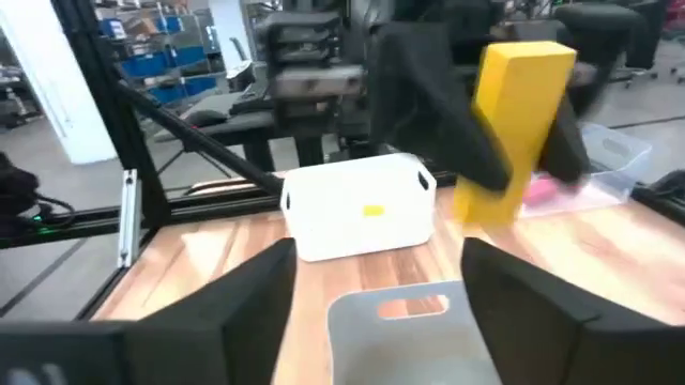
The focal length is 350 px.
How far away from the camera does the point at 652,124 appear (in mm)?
2928

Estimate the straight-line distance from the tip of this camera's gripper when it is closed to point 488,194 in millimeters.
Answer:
51

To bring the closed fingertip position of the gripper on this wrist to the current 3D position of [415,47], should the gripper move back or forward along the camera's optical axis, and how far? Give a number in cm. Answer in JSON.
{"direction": "forward", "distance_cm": 3.1}

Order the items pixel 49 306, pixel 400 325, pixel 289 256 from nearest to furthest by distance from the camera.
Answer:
pixel 289 256 < pixel 400 325 < pixel 49 306

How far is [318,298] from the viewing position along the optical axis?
38.6 centimetres

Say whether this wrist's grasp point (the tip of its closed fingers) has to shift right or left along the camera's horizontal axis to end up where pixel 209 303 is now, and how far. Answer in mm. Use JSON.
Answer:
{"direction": "left", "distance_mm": 37}

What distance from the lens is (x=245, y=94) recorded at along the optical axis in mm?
1141

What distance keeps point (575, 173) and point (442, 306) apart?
0.226 meters

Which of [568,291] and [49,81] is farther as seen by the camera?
[49,81]

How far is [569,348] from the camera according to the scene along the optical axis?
0.198 ft

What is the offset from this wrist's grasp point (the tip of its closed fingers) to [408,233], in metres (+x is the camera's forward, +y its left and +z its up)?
(0.327, -0.066, -0.031)

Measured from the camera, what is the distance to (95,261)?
510 millimetres

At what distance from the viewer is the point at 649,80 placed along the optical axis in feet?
13.508

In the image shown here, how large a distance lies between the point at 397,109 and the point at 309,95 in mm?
46

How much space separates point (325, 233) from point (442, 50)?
0.308 meters

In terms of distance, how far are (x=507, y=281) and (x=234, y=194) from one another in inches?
23.39

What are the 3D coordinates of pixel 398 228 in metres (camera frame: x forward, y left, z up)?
(0.430, -0.064, -0.042)

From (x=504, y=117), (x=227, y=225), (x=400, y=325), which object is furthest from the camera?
(x=227, y=225)

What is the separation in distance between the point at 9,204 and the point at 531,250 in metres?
0.786

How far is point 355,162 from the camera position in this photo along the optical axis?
523 mm

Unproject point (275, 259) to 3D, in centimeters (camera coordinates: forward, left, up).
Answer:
(8.9, 1.8, -1.7)

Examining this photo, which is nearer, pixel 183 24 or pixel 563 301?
pixel 563 301

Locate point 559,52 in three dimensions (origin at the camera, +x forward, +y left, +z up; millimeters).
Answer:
(106, -65, 44)

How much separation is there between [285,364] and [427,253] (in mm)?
213

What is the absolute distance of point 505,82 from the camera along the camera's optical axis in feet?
0.361

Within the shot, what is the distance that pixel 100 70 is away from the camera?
1.539 feet

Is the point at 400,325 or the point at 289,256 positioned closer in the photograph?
the point at 289,256
